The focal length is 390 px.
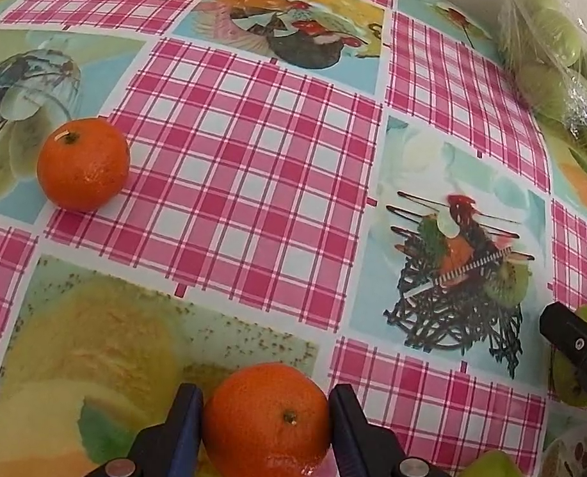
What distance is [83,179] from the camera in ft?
0.404

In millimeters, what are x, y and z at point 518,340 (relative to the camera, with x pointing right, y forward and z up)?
(113, 168, -47)

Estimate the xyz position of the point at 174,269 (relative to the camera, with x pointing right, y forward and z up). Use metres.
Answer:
(-0.044, 0.141, -0.011)

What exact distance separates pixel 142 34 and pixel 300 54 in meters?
0.088

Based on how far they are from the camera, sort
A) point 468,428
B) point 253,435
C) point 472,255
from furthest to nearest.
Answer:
point 472,255
point 468,428
point 253,435

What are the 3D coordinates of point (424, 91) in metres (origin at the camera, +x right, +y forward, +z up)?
(0.079, 0.217, 0.090)

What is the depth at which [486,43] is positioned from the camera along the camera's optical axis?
0.282 metres

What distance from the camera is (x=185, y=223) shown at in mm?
150

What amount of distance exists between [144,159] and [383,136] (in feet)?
0.378

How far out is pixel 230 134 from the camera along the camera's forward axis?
0.171m

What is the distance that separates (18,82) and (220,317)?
16.5cm

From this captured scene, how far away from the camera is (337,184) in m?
0.173

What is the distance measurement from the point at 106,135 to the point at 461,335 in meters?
0.166

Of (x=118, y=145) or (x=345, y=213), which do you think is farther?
(x=345, y=213)

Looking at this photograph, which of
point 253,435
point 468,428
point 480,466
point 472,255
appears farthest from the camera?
point 472,255

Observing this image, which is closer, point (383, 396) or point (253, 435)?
point (253, 435)

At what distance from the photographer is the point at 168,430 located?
0.281ft

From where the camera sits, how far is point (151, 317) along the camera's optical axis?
13.2 cm

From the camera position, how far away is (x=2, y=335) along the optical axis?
0.114 metres

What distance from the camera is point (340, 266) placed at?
0.519 ft

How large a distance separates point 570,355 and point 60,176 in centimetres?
22.1

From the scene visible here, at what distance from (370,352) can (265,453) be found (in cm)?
6.8
